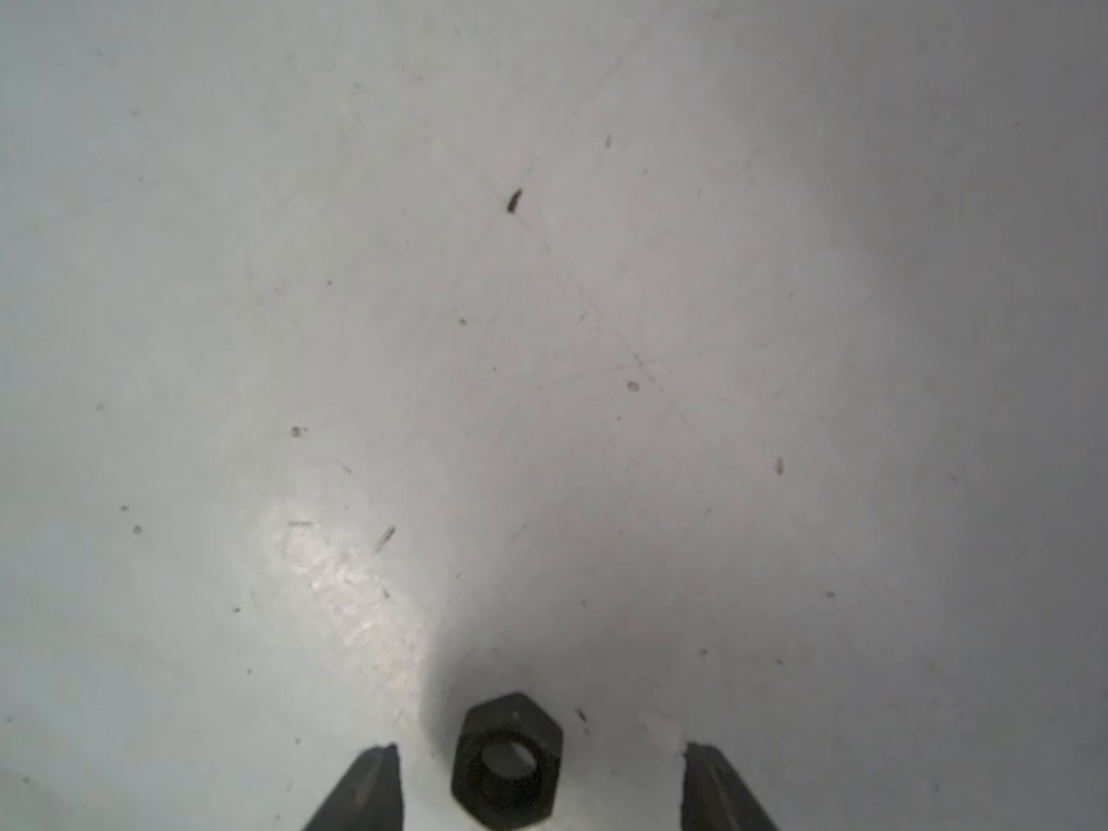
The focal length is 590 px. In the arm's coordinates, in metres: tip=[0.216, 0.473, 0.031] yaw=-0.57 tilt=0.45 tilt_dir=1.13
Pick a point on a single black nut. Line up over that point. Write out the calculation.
Single black nut: pixel (506, 762)
Going straight down, the gripper lands at: (554, 766)
Error right in the image ≈ -0.009 m
Error up in the image ≈ -0.002 m
Image right, in the arm's axes = (cos(yaw), sin(yaw)) = (cos(-0.57), sin(-0.57)) = (0.842, -0.540)
Image up, in the arm's axes = (-sin(yaw), cos(yaw)) = (0.540, 0.842)
Move = error right × image right + error up × image up = -0.009 × (0.842, -0.540) + (-0.002) × (0.540, 0.842) = (-0.009, 0.003) m
Goal = tip + move = (0.216, 0.473) + (-0.009, 0.003) = (0.207, 0.476) m
Distance to move = √((-0.009)² + 0.003²) = 0.009 m
Lined up already (within 0.02 m)? 0.009 < 0.02, so yes
